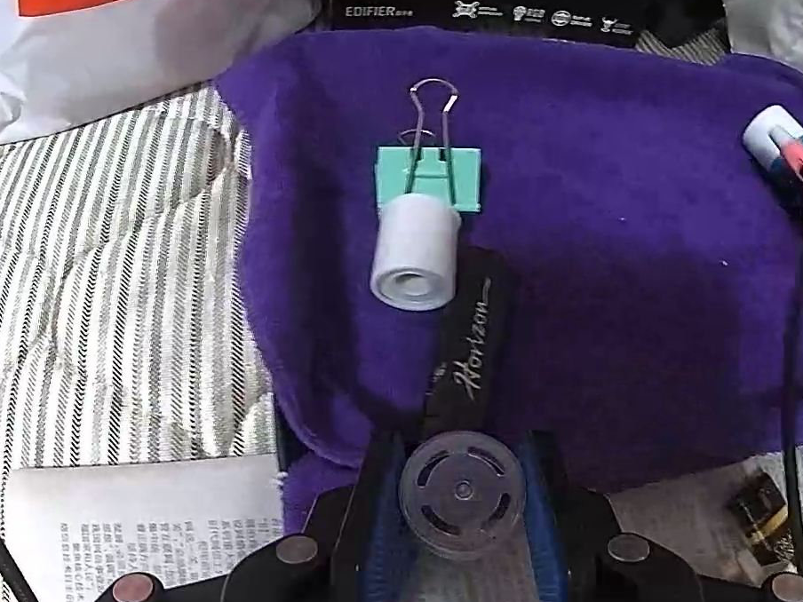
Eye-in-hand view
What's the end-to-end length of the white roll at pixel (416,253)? 4.0 centimeters
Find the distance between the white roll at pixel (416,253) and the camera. 17.8 centimeters
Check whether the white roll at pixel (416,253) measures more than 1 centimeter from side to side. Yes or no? yes
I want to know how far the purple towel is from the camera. 23.8 centimeters
